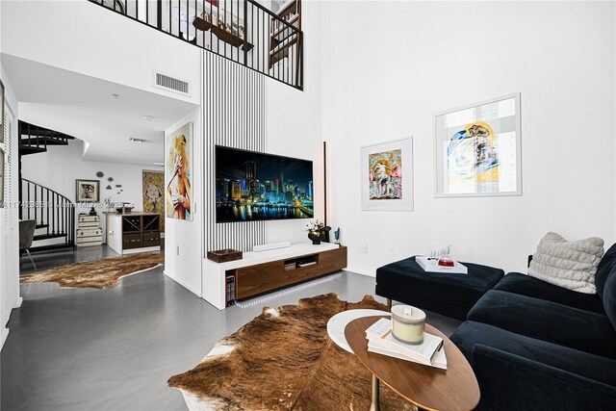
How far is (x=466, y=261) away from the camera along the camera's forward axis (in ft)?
9.84

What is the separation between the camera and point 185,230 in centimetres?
348

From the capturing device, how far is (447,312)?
2189 millimetres

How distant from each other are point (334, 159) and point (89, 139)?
438 cm

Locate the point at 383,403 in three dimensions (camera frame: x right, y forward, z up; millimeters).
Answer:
(412, 1415, -1081)

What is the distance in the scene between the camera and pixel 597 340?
4.31 feet

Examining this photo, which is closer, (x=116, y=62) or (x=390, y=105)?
(x=116, y=62)

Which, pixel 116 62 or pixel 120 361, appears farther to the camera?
pixel 116 62

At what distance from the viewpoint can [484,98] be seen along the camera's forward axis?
2859 millimetres

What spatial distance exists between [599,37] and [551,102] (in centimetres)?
58

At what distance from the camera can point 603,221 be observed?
2.25 m

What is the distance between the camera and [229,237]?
335 centimetres

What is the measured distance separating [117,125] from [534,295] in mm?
5174

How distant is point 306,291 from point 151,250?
453cm

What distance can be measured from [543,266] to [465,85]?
2.10 metres

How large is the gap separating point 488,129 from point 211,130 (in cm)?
315

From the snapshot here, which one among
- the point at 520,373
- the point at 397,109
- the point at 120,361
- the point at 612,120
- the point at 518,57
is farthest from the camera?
the point at 397,109

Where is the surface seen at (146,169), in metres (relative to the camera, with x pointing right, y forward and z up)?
(-5.04, 8.12, 1.11)

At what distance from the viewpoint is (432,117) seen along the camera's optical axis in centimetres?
324

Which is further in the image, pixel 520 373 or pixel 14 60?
pixel 14 60

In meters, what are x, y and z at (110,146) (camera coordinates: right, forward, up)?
(-4.02, 5.27, 1.19)

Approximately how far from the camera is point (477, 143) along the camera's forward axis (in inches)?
114

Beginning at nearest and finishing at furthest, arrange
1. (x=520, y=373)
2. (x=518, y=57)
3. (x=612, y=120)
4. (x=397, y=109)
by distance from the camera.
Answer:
(x=520, y=373), (x=612, y=120), (x=518, y=57), (x=397, y=109)
